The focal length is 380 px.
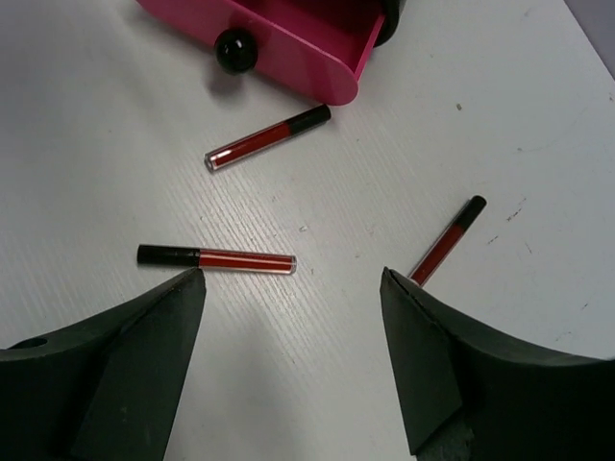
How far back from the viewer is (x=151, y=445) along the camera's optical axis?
10.1cm

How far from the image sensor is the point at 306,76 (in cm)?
27.8

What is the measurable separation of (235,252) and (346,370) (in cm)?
11.5

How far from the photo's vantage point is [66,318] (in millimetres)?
228

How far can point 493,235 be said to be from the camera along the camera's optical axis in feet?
1.078

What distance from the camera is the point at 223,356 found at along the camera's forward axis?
0.812 feet

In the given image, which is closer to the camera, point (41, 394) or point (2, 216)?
point (41, 394)

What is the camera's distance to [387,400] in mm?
271

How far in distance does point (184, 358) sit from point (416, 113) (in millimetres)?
292

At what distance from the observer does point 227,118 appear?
0.285 m

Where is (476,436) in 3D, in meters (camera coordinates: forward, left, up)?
(0.069, -0.031, -0.037)

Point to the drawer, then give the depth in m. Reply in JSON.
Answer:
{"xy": [298, 63], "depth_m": 0.268}

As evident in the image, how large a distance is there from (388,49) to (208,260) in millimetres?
251

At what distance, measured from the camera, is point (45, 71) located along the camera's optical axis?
0.839 feet

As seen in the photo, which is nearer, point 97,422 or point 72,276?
point 97,422

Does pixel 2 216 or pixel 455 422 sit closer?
pixel 455 422

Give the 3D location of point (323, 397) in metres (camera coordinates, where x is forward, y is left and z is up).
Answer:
(0.259, -0.011, -0.111)

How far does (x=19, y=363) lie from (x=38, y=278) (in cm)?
21.2
